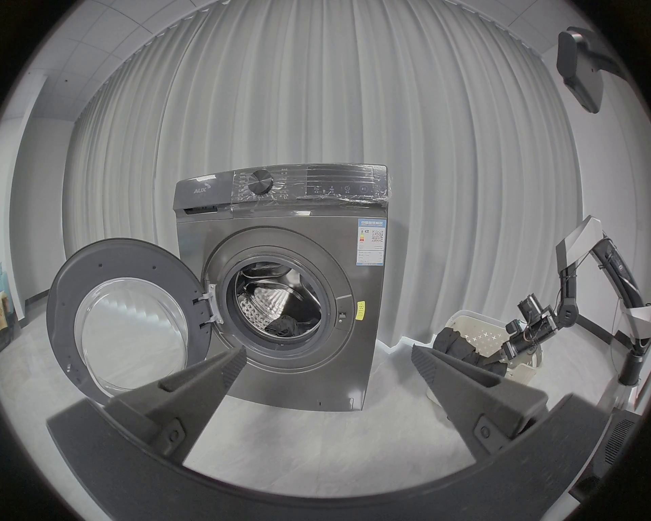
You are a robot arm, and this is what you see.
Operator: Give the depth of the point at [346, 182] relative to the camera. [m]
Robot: Around 0.373 meters.
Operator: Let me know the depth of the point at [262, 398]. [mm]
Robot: It's 557 millimeters away.
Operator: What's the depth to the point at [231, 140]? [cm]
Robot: The point at [231, 140] sits about 80.0 centimeters away.
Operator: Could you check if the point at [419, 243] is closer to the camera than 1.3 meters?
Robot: Yes
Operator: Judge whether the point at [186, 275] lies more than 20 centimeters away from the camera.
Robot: Yes
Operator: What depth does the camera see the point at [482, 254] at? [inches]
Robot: Estimated at 30.6 inches.
